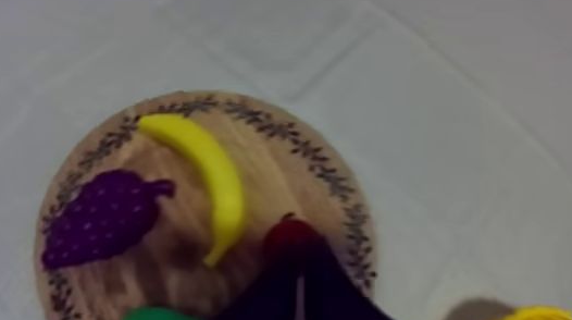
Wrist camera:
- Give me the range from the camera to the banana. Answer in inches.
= 13.7
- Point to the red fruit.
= <286, 233>
